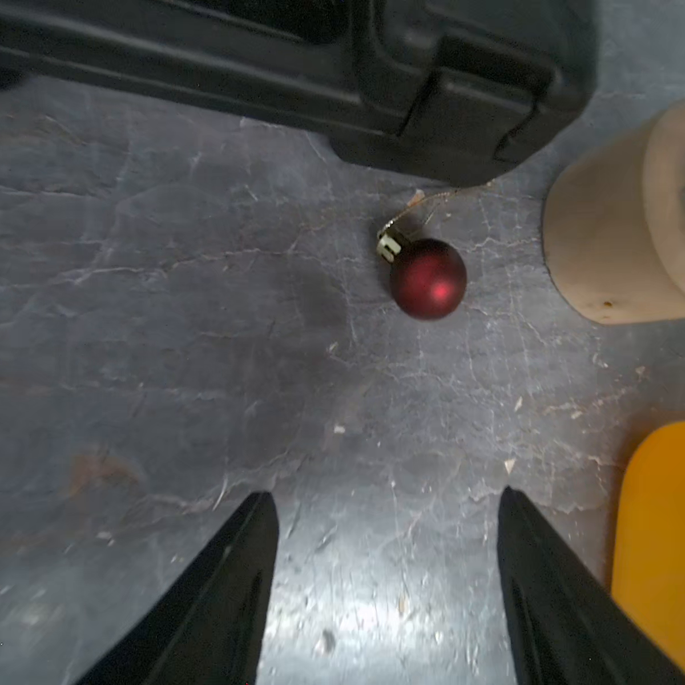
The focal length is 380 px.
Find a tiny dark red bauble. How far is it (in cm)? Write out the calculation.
Pixel: (427, 267)
Opposite edges: (390, 278), (466, 278)
Size in the image = 466 − 390 = 76 px
Actual size ≈ 2.7 cm
Distance from the camera = focal length × actual size ÷ size in the image = 380 × 2.7 ÷ 76 = 13.5 cm
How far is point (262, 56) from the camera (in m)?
0.096
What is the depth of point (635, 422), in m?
0.190
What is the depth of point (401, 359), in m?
0.149
